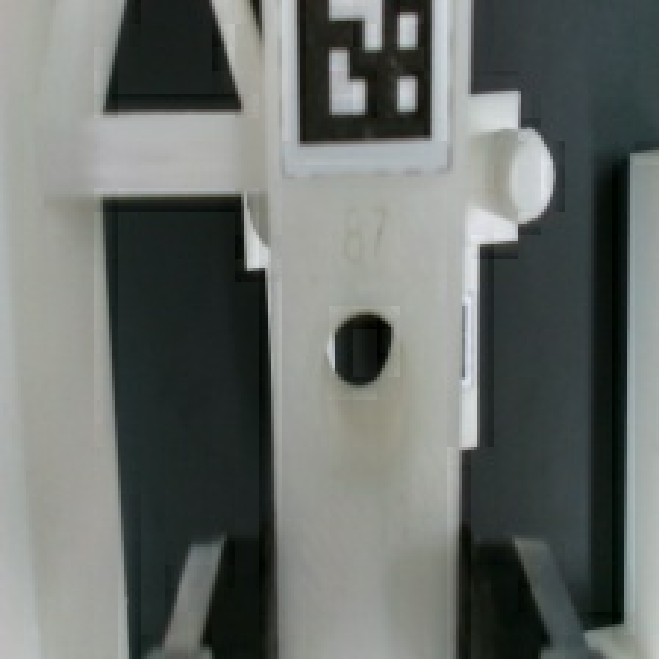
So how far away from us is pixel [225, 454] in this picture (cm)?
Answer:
24.5 cm
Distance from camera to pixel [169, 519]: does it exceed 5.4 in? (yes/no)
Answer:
Yes
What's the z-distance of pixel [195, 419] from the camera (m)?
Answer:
0.242 m
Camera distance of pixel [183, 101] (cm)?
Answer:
23.0 cm
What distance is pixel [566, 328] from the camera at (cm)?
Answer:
25.1 cm
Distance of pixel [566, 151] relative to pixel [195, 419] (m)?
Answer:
0.207 m
